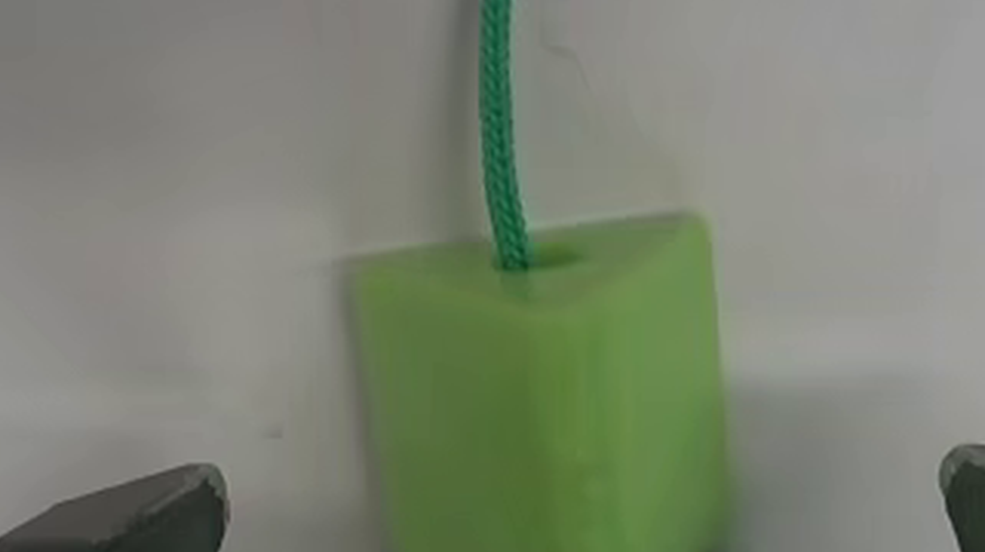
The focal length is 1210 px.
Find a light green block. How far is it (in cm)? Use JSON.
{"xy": [550, 397], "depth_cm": 9.0}
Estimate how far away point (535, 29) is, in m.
0.11
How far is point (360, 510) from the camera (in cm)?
12.2
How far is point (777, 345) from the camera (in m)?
0.12
